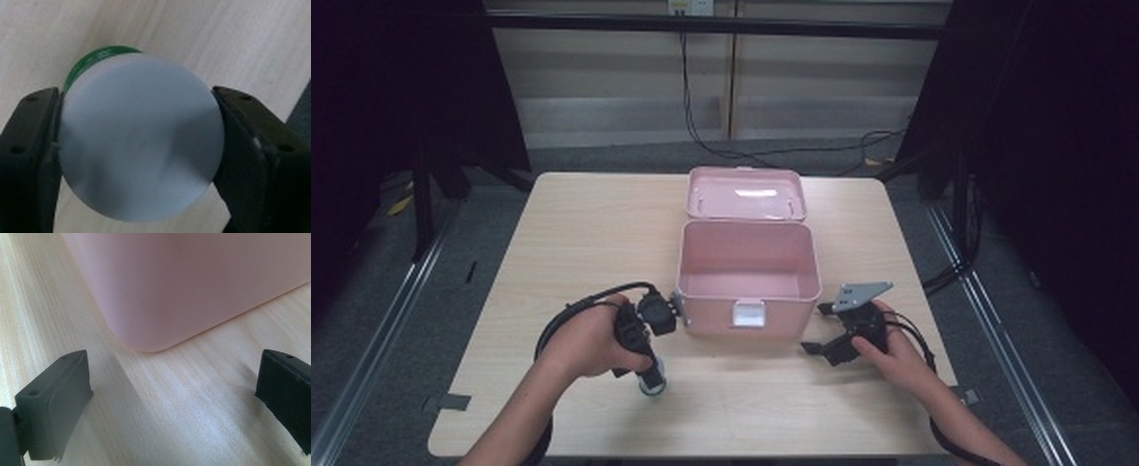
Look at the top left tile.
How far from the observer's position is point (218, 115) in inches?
3.79

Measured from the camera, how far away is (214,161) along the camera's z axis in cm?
9.7

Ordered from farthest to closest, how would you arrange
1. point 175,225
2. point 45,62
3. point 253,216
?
point 175,225 > point 45,62 > point 253,216

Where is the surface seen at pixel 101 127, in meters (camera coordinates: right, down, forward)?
(-0.013, 0.003, 0.090)

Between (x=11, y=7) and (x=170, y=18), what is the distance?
0.07 meters

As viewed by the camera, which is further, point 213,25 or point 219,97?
point 213,25

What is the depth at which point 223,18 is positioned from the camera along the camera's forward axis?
17.8 centimetres

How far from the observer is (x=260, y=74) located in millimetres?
192

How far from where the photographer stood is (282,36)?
0.619 ft

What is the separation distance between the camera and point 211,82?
0.19 m

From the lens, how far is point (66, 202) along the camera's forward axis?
0.18m

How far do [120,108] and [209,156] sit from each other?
0.080 ft

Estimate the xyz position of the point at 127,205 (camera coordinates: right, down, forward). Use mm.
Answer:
(-7, 21, 93)

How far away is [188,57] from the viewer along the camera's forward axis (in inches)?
7.07

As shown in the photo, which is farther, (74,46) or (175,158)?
(74,46)

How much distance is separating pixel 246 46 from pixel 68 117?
119 mm

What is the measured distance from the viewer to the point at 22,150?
7.3cm

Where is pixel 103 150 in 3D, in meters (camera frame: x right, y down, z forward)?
(-0.013, 0.008, 0.091)

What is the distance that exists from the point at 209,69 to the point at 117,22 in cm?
4.9

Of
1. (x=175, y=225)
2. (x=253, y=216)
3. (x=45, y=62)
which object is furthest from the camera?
(x=175, y=225)

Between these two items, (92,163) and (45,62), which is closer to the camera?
(92,163)

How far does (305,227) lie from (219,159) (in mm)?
24

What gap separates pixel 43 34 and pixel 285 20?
0.11 m
